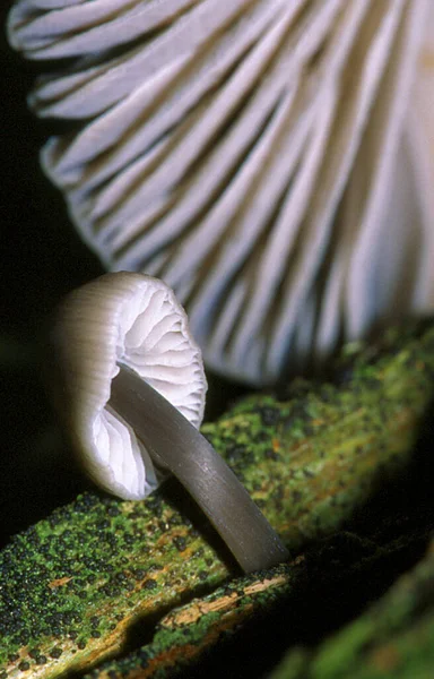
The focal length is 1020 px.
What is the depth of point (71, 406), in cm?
5.7
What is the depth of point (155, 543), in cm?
6.2
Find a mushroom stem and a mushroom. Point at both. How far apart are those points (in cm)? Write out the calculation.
Mushroom stem: at (198, 472), depth ≈ 6.2 cm
Mushroom: at (147, 405), depth ≈ 6.2 cm
Gap in the image plane ≈ 0.5 cm
Depth gap = 6.2 - 6.2 = 0.0 cm
Total distance = √(gap in the image plane² + depth gap²) = √(0.5² + 0.0²) = 0.5 cm
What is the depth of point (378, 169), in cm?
7.6
